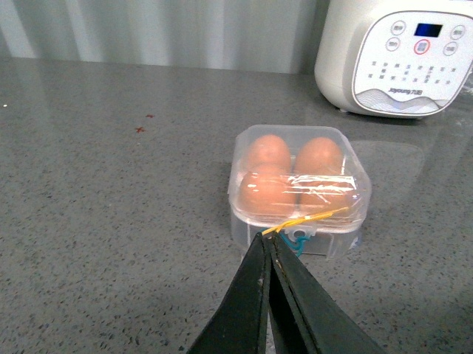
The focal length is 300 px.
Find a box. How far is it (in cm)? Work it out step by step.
Pixel: (283, 189)
Edges: (229, 184), (369, 196)
Size in pixels = √((369 - 229)² + (196 - 184)²) = 141 px
Physical size ≈ 9.8 cm
Distance = focal length × physical size / size in pixels = 300 × 9.8 / 141 = 20.9 cm
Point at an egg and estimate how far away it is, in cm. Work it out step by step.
Pixel: (268, 149)
Edges: (247, 151), (289, 154)
Size in pixels = √((289 - 247)² + (154 - 151)²) = 42 px
Physical size ≈ 3.7 cm
Distance = focal length × physical size / size in pixels = 300 × 3.7 / 42 = 26.4 cm
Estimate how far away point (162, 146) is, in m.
0.35
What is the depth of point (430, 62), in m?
0.39
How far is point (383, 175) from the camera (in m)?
0.33
